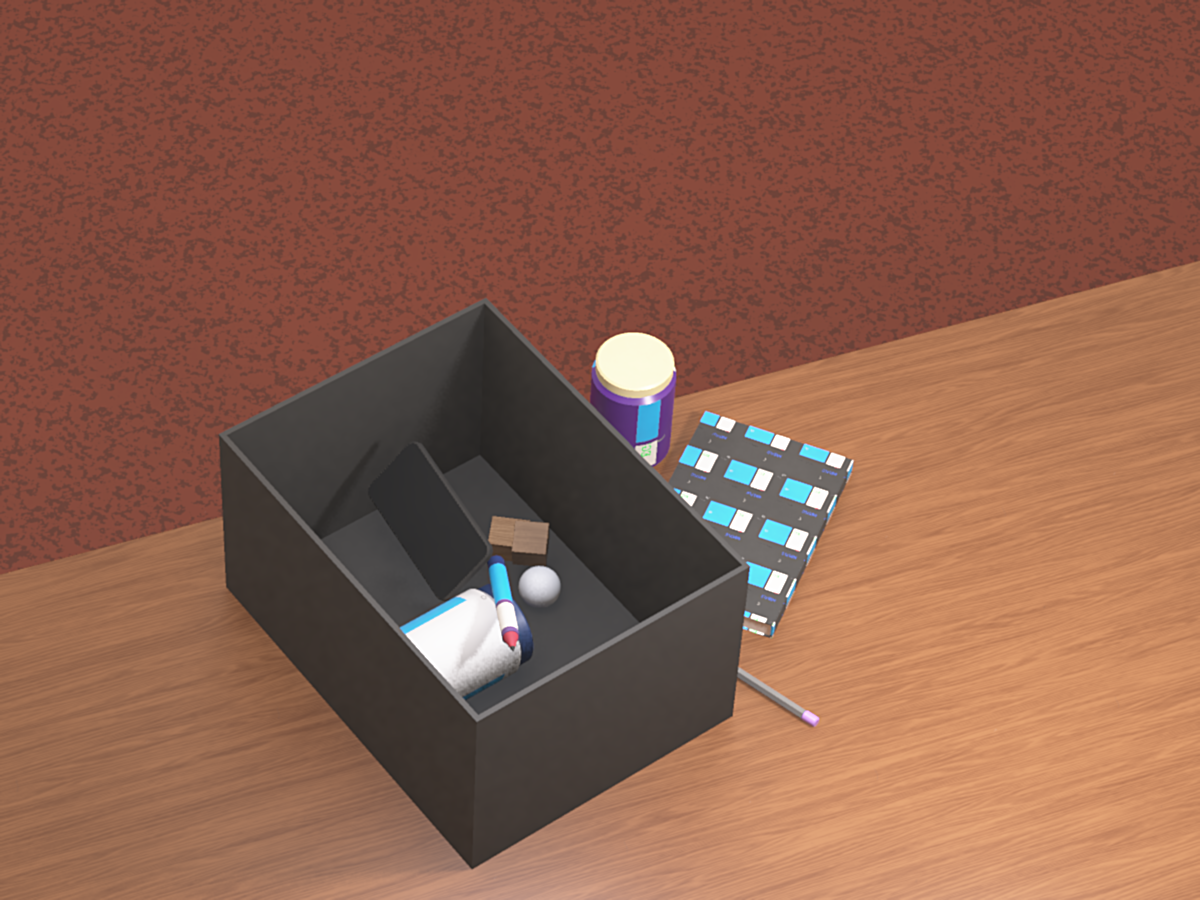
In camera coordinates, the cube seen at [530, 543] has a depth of three hundred fifty-four centimetres.
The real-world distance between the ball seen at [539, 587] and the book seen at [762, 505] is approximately twenty-five centimetres.
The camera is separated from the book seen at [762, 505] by three hundred sixty-five centimetres.
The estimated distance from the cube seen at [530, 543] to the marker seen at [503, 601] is twelve centimetres.
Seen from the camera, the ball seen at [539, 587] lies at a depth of three hundred fifty-five centimetres.
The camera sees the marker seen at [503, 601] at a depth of three hundred forty-four centimetres.
